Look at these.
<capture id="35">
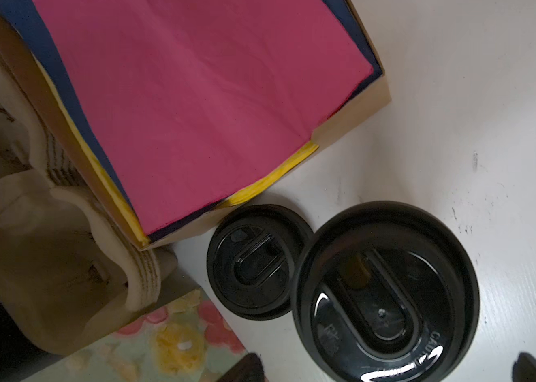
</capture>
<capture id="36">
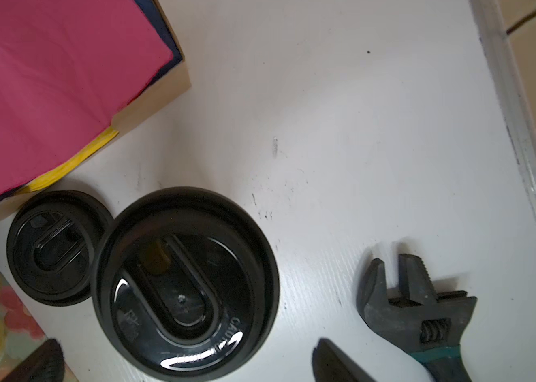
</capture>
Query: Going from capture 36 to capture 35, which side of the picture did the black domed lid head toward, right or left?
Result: Right.
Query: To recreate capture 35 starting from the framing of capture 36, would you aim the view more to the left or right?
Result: Left.
